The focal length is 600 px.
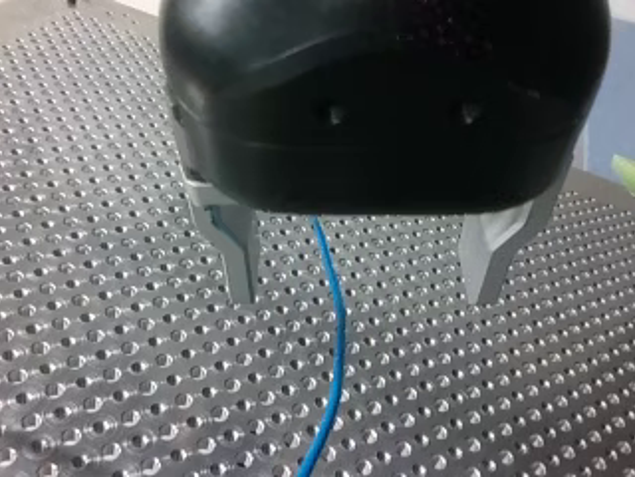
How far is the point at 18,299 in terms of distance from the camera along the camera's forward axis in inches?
13.39

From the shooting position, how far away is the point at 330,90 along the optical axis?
0.253 feet

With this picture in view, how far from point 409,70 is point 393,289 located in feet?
1.21

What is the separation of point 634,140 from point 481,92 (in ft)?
2.56

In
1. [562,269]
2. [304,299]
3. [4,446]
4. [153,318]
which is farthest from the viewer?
[562,269]

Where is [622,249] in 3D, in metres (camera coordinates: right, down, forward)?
(0.288, 0.010, 0.574)

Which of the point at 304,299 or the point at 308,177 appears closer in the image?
the point at 308,177

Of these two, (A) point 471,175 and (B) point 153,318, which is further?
(B) point 153,318

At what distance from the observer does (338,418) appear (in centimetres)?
33.5

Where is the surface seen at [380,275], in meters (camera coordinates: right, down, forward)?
(0.046, 0.027, 0.446)

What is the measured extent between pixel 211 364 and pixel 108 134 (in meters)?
0.24

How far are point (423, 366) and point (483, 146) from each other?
0.32 m

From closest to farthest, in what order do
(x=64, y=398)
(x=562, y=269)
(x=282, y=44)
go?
(x=282, y=44) → (x=64, y=398) → (x=562, y=269)

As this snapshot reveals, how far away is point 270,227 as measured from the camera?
45.5 cm

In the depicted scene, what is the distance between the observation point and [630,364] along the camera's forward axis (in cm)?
44.1

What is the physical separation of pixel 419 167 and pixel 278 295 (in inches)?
12.62

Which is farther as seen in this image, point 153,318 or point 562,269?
point 562,269

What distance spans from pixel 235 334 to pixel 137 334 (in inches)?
2.22

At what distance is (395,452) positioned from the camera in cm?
32.9

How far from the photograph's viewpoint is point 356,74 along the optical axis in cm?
7.6

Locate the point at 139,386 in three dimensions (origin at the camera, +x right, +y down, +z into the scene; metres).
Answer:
(-0.094, 0.078, 0.318)

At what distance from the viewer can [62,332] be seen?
1.084 feet

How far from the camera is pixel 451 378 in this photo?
381mm
